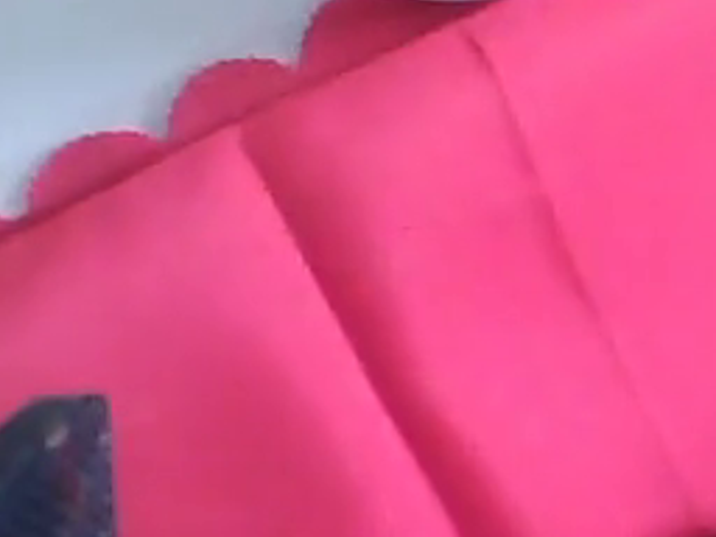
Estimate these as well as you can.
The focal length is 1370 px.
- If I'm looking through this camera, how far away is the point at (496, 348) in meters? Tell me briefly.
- The point at (496, 348) sits 0.330 meters from the camera.
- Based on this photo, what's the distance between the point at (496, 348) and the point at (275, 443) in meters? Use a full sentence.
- Measured in 3D, the distance from the point at (496, 348) to the point at (275, 443) is 0.056 meters.
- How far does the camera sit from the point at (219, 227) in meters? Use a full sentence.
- The point at (219, 227) has a depth from the camera of 0.318 meters.
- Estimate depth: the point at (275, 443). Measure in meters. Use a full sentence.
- The point at (275, 443) has a depth from the camera of 0.318 meters.
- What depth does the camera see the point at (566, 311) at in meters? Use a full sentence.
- Judging by eye, the point at (566, 311) is 0.334 meters from the camera.
